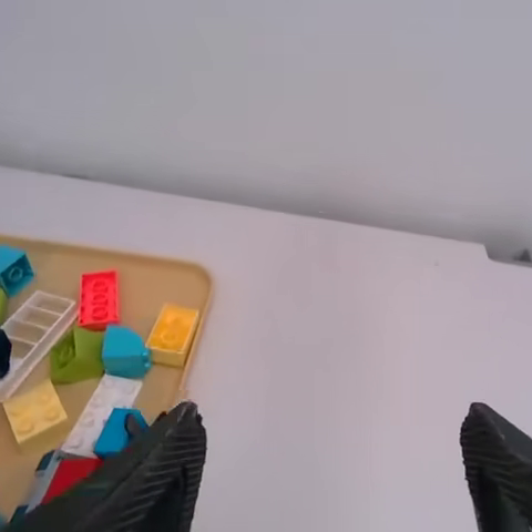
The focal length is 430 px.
A scanner reads this picture one horizontal line at a time, beginning with the bottom line. Which of the light yellow block at (34, 412) or the red block at (98, 300) does it reach first? the light yellow block
Of the two sideways gaps around the red block at (98, 300), is the gap to the left border the larger one? no
